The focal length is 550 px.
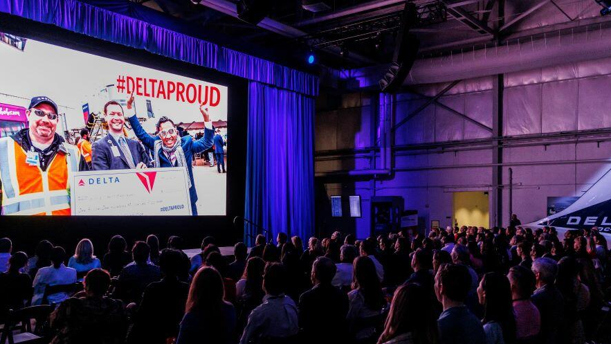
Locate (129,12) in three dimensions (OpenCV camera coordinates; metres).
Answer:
(-3.63, -3.29, 11.25)

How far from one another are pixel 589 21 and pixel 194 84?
32.9 ft

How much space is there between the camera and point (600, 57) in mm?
12971

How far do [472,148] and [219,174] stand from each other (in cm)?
779

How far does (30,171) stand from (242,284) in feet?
21.1

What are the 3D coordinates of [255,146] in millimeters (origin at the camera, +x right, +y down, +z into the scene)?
(-1364, -700, 14959)

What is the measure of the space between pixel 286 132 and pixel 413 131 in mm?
4506

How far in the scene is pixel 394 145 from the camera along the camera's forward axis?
60.2 feet

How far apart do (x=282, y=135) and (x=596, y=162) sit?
8.39m

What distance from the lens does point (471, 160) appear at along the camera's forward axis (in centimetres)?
1659

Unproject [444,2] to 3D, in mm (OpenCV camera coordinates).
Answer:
(3262, -3977, 12927)

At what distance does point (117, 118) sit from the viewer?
1100 cm

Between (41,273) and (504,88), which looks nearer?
(41,273)

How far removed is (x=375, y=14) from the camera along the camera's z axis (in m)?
13.8

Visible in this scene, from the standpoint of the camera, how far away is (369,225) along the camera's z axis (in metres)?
18.3

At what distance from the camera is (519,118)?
1579 centimetres

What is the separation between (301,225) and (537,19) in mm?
8794

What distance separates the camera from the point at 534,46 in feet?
45.1

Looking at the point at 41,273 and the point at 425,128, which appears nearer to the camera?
the point at 41,273

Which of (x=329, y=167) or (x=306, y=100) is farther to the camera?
(x=329, y=167)

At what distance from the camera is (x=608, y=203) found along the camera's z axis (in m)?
12.9

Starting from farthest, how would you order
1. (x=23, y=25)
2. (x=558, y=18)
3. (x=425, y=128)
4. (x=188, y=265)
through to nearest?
(x=425, y=128)
(x=558, y=18)
(x=23, y=25)
(x=188, y=265)

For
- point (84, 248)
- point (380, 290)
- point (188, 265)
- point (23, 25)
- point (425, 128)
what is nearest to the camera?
point (380, 290)
